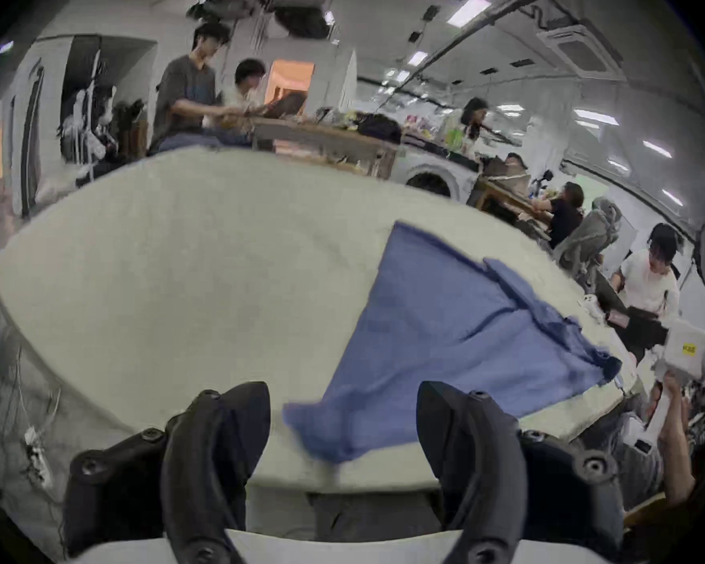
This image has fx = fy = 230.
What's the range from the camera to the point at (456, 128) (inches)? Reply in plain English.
About 45.4 in from the camera.
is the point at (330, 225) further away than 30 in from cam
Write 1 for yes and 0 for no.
0
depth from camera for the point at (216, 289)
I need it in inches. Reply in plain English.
The point at (216, 289) sits about 8.8 in away.
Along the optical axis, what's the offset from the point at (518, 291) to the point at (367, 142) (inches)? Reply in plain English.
It's 29.6 in deeper.
